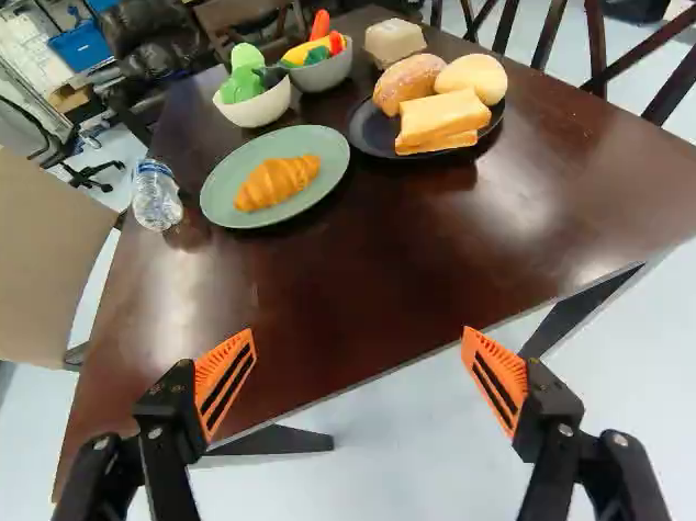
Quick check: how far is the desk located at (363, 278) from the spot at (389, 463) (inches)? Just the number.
29.6
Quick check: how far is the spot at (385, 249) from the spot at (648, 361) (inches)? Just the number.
40.2
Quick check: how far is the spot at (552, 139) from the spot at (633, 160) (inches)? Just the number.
3.6
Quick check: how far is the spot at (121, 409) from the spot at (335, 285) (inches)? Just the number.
10.0
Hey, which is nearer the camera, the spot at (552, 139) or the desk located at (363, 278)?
desk located at (363, 278)
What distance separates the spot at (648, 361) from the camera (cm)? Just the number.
73.1
